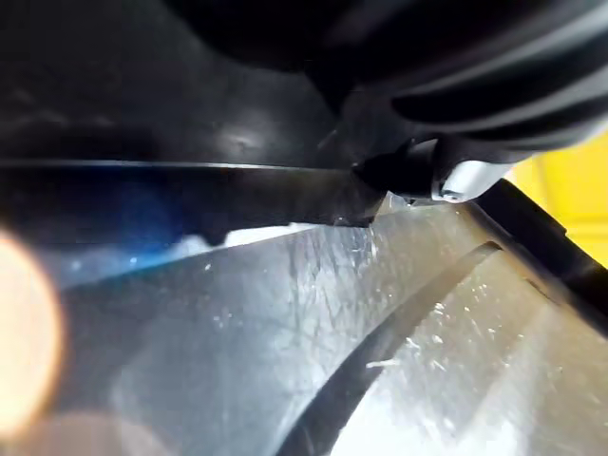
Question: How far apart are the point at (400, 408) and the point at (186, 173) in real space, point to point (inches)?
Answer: 3.8 in.

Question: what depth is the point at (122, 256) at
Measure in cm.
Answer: 6.6 cm.

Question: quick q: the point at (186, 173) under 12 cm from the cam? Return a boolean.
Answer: True

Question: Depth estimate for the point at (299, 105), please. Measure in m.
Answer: 0.068 m.

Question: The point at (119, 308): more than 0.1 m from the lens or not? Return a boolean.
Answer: False

